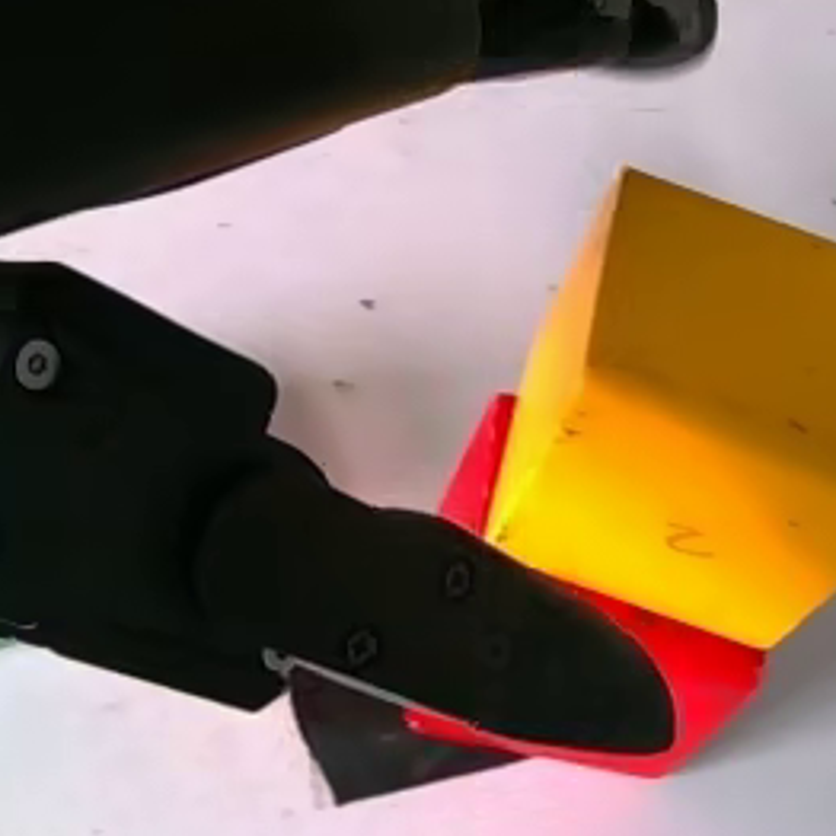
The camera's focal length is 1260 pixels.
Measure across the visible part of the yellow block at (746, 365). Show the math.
True span ~ 6.2 cm
Opposite edges: (658, 609), (795, 231)
Apparent span = sqrt((795 - 658)**2 + (609 - 231)**2) = 402 px
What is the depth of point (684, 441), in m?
0.168
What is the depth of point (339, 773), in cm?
22.5
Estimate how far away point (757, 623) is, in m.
0.194
